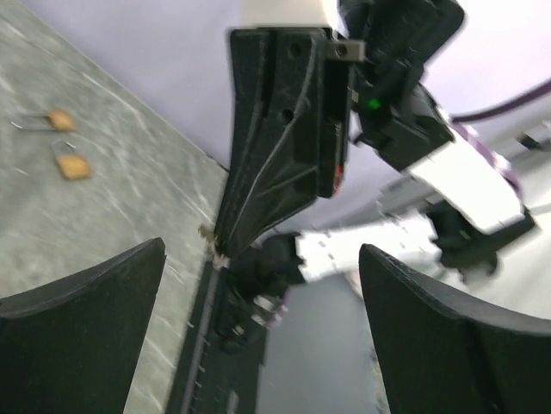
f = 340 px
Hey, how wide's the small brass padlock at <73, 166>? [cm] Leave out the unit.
3.2

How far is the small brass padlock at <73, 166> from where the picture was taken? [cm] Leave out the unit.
45.2

